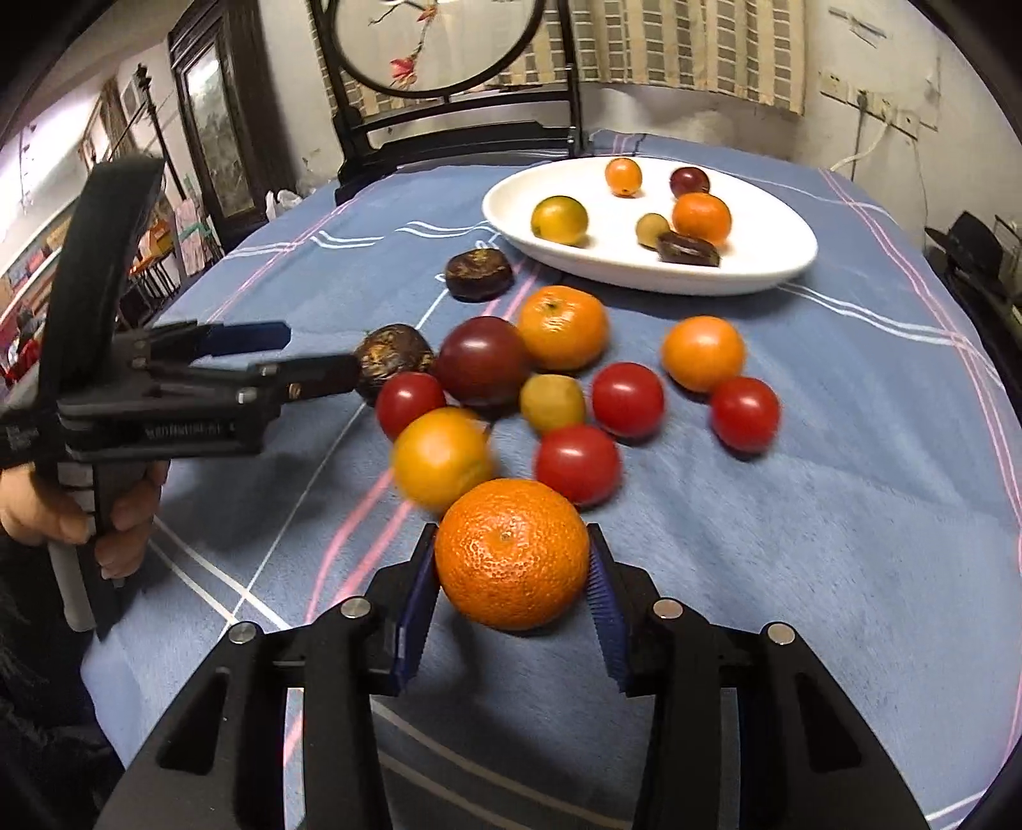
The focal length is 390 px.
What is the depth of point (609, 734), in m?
0.090
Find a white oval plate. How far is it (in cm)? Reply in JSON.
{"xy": [754, 272], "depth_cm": 16.3}
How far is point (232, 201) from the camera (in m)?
1.189
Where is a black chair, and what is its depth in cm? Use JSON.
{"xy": [448, 138], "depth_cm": 42.2}
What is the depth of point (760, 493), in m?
0.131
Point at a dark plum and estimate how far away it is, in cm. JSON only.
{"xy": [483, 361], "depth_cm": 15.2}
